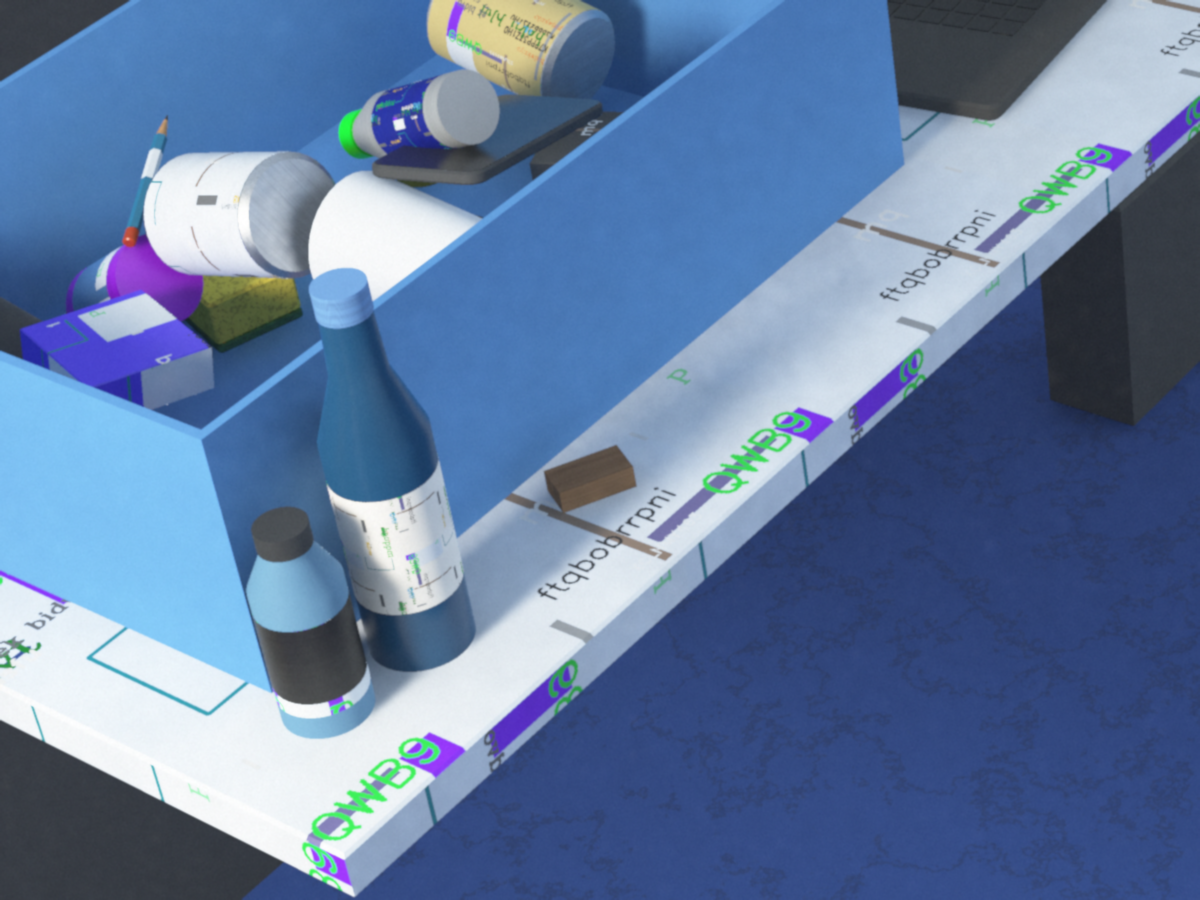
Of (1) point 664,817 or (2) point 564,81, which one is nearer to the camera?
(2) point 564,81

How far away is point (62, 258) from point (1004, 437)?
4.809 ft

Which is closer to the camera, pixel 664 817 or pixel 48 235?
pixel 48 235

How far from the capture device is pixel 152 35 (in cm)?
201.2

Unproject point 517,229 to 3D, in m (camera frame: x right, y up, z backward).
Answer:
(-0.046, 0.123, -1.726)

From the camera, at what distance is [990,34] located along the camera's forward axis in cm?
211.6

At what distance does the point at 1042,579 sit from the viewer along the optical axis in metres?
3.048

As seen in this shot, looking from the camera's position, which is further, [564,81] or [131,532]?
[564,81]

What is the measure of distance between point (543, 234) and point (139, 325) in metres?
0.253

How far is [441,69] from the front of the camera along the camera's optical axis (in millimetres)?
2213

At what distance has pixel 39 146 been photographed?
1964mm

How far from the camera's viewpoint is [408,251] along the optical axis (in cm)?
177.0

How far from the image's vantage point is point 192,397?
191.6cm

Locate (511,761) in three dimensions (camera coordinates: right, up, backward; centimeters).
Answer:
(-8.4, -29.6, -294.8)

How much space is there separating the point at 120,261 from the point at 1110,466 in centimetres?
154.3

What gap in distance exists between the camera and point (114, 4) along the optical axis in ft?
7.950

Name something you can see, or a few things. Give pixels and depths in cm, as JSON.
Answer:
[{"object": "bottle", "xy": [423, 116], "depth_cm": 181.8}]

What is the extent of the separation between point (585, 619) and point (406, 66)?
654 mm
